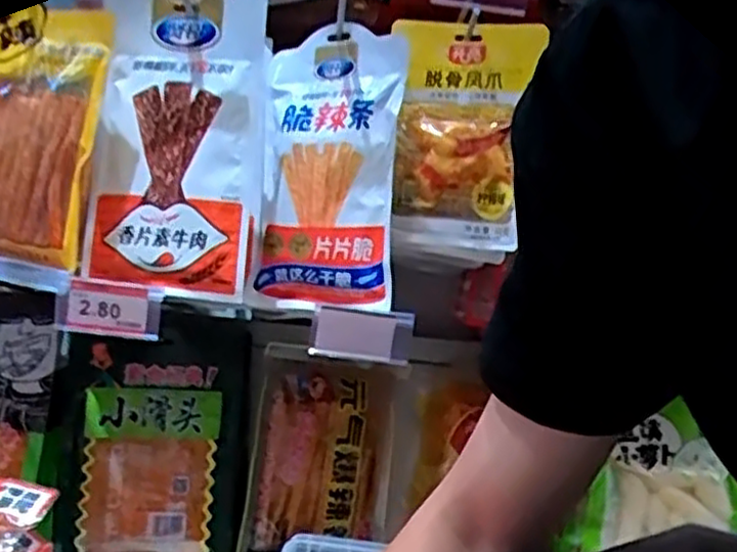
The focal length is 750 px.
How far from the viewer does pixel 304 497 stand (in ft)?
2.926

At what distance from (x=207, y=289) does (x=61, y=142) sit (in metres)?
0.174

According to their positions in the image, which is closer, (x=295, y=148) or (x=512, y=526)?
(x=512, y=526)

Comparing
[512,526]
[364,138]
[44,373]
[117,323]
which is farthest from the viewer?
[44,373]

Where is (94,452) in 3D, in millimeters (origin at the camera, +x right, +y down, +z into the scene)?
(-283, 182, 778)

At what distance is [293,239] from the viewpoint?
672mm

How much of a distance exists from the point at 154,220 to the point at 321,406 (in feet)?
1.168

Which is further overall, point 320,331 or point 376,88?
point 376,88

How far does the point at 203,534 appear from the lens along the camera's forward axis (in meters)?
0.809

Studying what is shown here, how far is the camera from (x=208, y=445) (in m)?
0.814

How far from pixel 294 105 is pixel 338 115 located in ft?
0.196

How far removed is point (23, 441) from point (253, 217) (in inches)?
12.77

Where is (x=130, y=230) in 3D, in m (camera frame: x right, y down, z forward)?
(-0.201, -0.038, 0.636)

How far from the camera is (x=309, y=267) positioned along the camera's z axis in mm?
670

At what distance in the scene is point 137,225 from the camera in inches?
24.99

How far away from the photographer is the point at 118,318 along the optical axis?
60.0 cm

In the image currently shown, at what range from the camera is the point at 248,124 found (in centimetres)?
66.0

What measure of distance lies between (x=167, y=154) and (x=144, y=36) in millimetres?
196

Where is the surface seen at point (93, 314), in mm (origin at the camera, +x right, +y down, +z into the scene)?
(-215, 30, 591)

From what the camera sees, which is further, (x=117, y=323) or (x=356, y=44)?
(x=356, y=44)

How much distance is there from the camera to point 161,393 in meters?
0.813

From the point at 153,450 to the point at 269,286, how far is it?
24.1 cm

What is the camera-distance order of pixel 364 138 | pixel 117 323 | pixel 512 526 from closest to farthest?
pixel 512 526 < pixel 117 323 < pixel 364 138
